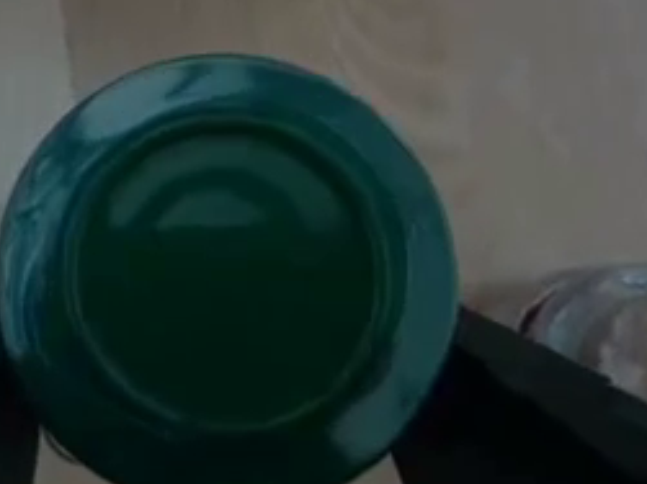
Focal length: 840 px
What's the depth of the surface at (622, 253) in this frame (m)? The surface at (622, 253) is at a depth of 0.204 m.
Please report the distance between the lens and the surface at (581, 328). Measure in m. The scene depth at the surface at (581, 328) is 0.141 m.
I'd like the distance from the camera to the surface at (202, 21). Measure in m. In this image, the depth of the surface at (202, 21) is roughly 0.192 m.
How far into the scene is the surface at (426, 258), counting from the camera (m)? The distance between the lens and the surface at (426, 258) is 0.082 m.
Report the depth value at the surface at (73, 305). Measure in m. Measured from the camera, the surface at (73, 305) is 0.073 m away.
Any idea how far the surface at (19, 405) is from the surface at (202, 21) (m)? From the surface at (19, 405) to the surface at (202, 21) it is 0.130 m.
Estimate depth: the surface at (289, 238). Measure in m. The surface at (289, 238) lies at roughly 0.078 m from the camera.
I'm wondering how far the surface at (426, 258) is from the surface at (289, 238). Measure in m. The surface at (289, 238) and the surface at (426, 258) are 0.013 m apart.
